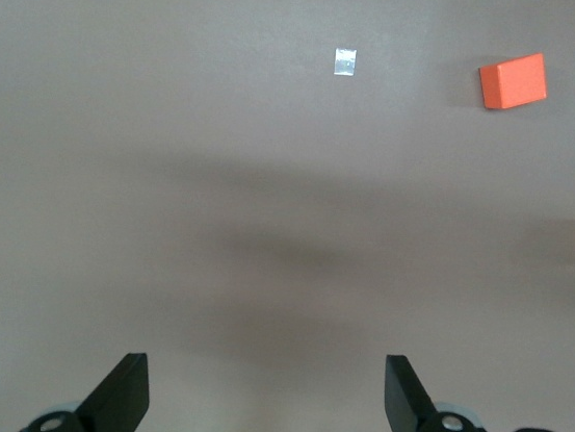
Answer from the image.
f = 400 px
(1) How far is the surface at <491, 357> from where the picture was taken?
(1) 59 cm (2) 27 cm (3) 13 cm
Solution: 1
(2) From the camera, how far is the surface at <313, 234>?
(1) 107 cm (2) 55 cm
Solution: 2
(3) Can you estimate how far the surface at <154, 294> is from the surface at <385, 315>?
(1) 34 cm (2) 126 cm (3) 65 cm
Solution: 1
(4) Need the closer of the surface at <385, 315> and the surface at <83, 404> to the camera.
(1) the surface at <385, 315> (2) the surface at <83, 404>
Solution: 2
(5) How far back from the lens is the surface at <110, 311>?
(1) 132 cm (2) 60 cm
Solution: 2
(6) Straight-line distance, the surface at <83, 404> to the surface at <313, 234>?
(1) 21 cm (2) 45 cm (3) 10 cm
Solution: 2
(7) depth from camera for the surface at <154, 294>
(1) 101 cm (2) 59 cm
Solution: 2
